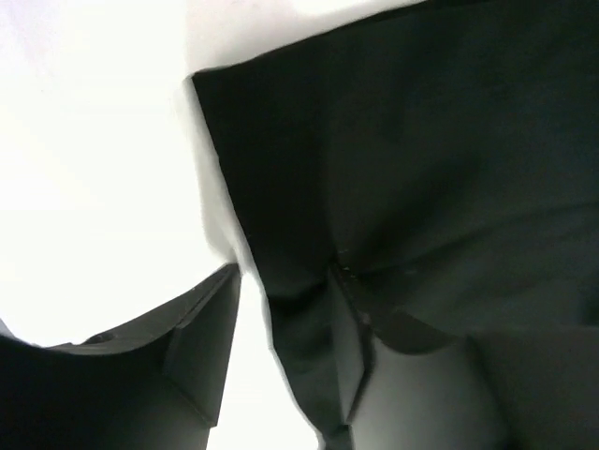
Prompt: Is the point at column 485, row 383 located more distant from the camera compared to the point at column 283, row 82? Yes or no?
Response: no

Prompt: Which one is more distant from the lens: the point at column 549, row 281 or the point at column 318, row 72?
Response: point at column 549, row 281

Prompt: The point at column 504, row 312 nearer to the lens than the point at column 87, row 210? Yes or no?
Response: no

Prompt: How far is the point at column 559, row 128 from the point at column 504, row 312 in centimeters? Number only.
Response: 9.6

